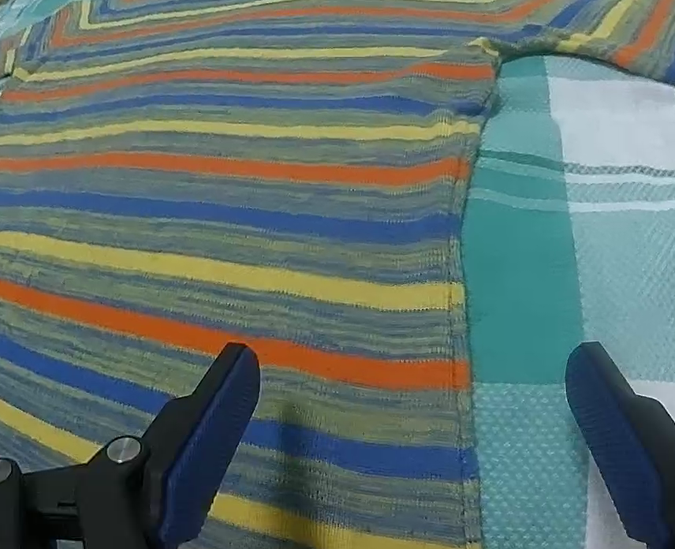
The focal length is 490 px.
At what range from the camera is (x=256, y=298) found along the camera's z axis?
173mm

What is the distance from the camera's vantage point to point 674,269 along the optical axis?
0.486 ft

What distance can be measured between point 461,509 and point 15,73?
1.496 ft

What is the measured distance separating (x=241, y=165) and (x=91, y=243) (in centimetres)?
7.9

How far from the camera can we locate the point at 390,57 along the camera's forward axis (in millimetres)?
253

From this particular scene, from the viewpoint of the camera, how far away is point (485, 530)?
0.400 feet

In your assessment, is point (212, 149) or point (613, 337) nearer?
point (613, 337)

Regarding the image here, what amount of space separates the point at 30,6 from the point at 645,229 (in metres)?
0.724

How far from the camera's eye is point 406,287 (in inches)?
6.46

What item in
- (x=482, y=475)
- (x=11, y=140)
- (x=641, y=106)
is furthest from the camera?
(x=11, y=140)

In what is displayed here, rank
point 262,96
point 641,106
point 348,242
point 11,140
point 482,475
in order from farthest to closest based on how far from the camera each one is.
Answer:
point 11,140, point 262,96, point 641,106, point 348,242, point 482,475

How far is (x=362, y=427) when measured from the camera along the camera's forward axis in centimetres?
14.4

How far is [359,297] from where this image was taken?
0.545 feet

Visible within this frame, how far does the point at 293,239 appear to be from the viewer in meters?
0.184

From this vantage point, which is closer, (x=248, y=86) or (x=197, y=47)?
(x=248, y=86)

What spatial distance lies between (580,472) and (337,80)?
0.218 meters

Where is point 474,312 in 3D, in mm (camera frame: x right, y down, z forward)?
(45, 13, 158)

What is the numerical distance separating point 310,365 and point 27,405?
0.394 ft

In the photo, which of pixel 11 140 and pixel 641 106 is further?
pixel 11 140

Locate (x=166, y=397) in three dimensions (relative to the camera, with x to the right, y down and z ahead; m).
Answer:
(-0.060, 0.043, 0.158)

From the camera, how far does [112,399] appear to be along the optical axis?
0.160m

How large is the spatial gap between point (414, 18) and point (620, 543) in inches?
11.82

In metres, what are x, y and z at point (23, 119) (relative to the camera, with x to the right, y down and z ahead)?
(-0.238, -0.104, 0.293)
